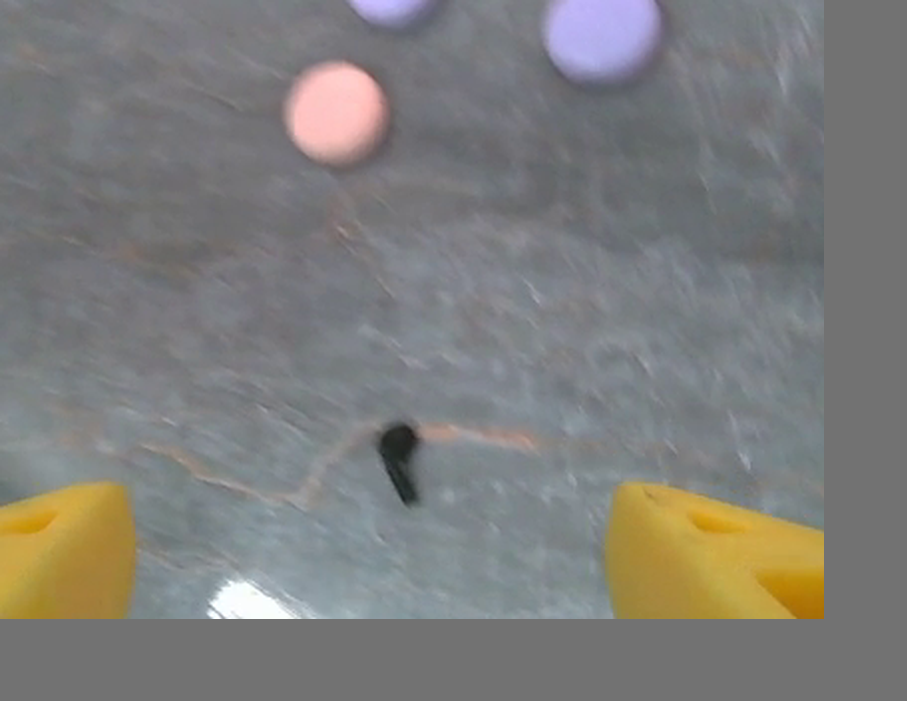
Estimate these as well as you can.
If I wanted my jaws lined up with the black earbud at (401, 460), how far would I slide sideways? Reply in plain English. That's 1.4 centimeters to the right.
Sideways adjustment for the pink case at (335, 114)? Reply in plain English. Probably 1.5 centimeters to the left.
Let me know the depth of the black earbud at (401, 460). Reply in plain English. Approximately 32.2 centimeters.
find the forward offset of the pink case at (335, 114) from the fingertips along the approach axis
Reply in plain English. It's 28.9 centimeters.
